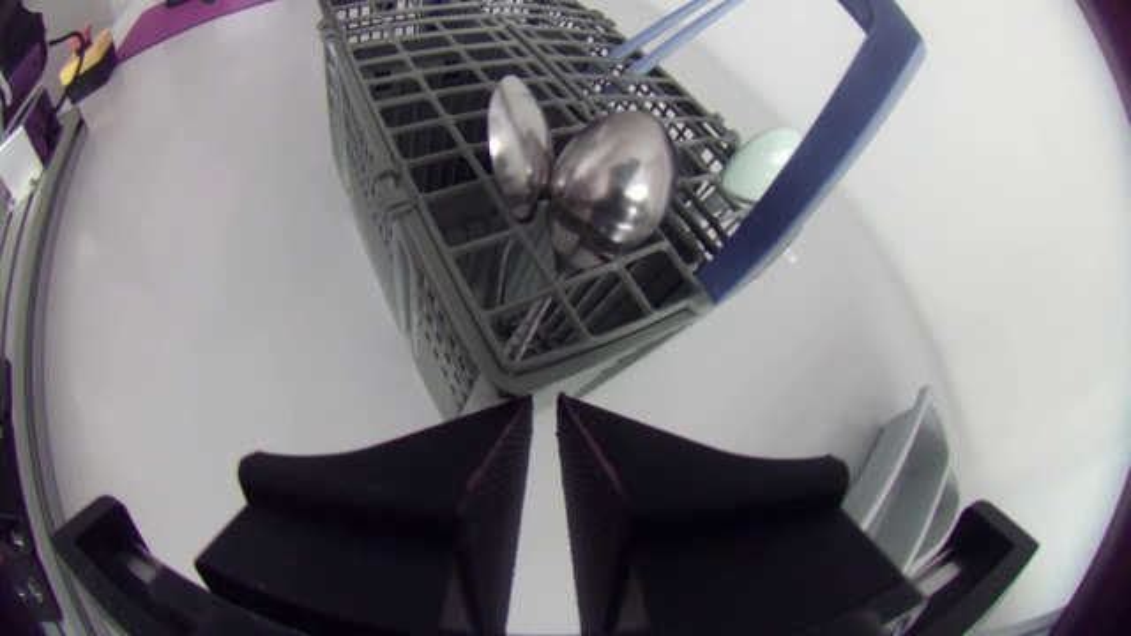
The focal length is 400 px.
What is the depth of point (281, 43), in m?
0.283
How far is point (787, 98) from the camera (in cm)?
49.6
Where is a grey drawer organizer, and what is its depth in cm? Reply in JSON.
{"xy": [421, 53], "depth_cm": 11.4}
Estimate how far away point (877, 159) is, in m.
0.412
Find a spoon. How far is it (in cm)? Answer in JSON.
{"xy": [614, 168], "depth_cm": 8.1}
